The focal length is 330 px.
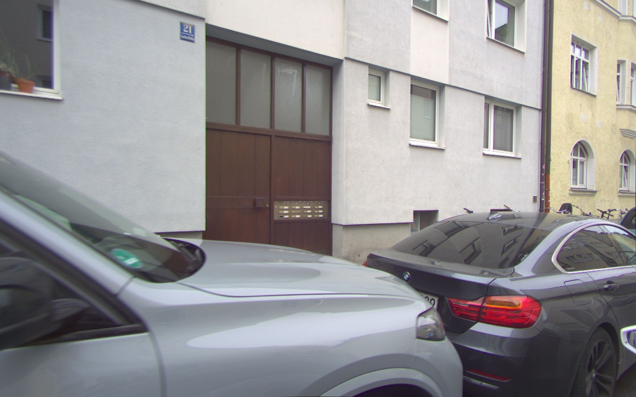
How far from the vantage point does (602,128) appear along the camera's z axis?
1206 centimetres

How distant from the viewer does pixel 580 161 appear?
463 inches

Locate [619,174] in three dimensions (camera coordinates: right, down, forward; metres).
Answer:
(12.59, -1.07, 13.74)

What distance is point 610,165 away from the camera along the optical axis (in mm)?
12478

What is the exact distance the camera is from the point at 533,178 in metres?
9.56

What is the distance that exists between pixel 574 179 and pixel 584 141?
1.30 metres

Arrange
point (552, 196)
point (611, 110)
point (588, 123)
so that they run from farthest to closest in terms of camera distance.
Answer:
1. point (611, 110)
2. point (588, 123)
3. point (552, 196)

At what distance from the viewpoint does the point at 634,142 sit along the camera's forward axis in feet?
44.5

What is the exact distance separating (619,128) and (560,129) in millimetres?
4468

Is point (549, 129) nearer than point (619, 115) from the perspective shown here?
Yes

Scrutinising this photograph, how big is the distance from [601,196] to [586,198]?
4.01 feet

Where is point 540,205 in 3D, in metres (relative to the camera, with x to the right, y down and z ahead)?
(6.57, 0.13, 9.75)

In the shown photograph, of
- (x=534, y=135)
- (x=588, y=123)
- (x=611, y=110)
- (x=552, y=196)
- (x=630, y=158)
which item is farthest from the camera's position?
(x=630, y=158)

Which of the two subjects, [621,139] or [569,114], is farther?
[621,139]

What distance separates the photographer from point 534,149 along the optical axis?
9527 millimetres

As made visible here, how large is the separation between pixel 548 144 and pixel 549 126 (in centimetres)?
53

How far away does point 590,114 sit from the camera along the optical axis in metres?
11.6

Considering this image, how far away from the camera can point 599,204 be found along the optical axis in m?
12.1

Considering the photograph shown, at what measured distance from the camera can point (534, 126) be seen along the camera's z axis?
9553 mm

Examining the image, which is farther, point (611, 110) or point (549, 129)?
point (611, 110)

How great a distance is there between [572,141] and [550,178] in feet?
7.79

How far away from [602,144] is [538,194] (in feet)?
16.9

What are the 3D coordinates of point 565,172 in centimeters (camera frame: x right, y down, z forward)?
(805, -90, 1072)
